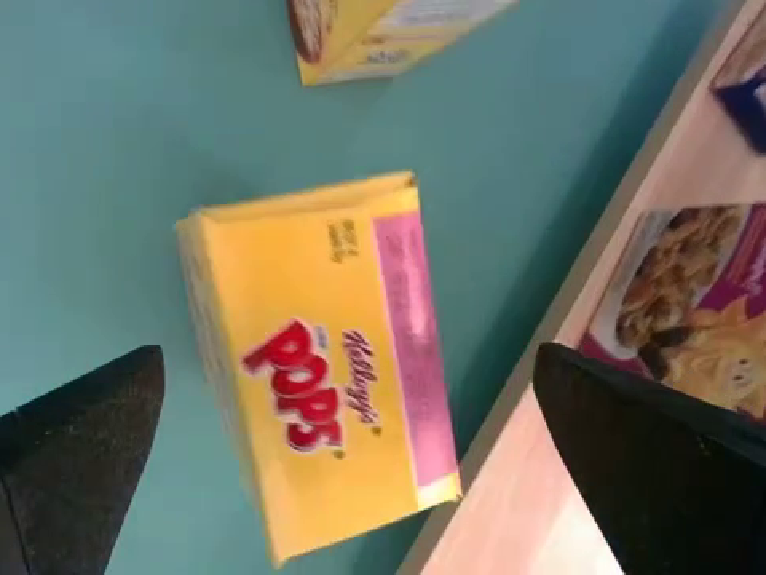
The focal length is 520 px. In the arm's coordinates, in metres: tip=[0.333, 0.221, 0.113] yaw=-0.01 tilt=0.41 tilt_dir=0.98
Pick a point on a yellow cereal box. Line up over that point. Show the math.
Yellow cereal box: at (307, 270)
Where the gripper would land: (367, 378)
Offset right in the image: about -0.016 m
Offset up in the image: about 0.023 m
Image right, in the arm's axes = (cos(yaw), sin(yaw)) = (cos(-0.01), sin(-0.01)) = (1.000, -0.010)
Image up, in the arm's axes = (-sin(yaw), cos(yaw)) = (0.010, 1.000)
Move = offset right * image right + offset up * image up = -0.016 * (1.000, -0.010) + 0.023 * (0.010, 1.000) = (-0.016, 0.023) m
Goal = tip + move = (0.333, 0.221) + (-0.016, 0.023) = (0.317, 0.244) m
Distance to move = sqrt((-0.016)^2 + 0.023^2) = 0.028 m
Lined up before the move (within 0.02 m)? 0.028 >= 0.02, so no
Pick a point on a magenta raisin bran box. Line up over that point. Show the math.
Magenta raisin bran box: at (710, 320)
Where the gripper would land: (367, 378)
Offset right in the image: about 0.127 m
Offset up in the image: about 0.008 m
Image right, in the arm's axes = (cos(yaw), sin(yaw)) = (cos(-0.01), sin(-0.01)) = (1.000, -0.010)
Image up, in the arm's axes = (-sin(yaw), cos(yaw)) = (0.010, 1.000)
Move = offset right * image right + offset up * image up = 0.127 * (1.000, -0.010) + 0.008 * (0.010, 1.000) = (0.127, 0.007) m
Goal = tip + move = (0.333, 0.221) + (0.127, 0.007) = (0.460, 0.228) m
Distance to move = sqrt(0.127^2 + 0.007^2) = 0.127 m
Lined up before the move (within 0.02 m)? 0.127 >= 0.02, so no
